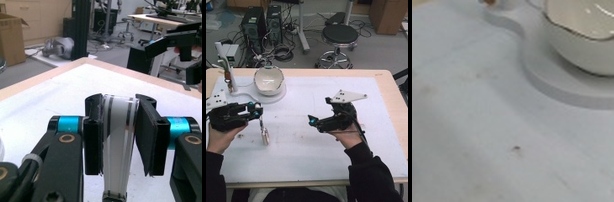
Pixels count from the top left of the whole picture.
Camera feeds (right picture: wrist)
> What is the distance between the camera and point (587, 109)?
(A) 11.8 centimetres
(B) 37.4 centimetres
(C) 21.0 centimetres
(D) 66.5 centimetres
B
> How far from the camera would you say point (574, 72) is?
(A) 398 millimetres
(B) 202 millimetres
A
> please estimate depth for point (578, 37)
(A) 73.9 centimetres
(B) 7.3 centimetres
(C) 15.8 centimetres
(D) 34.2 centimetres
D
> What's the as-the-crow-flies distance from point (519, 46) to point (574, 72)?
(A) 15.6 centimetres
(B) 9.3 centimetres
B
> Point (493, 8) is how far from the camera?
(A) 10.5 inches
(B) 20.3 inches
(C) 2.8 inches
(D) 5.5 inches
B
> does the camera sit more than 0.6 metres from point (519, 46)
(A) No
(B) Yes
A
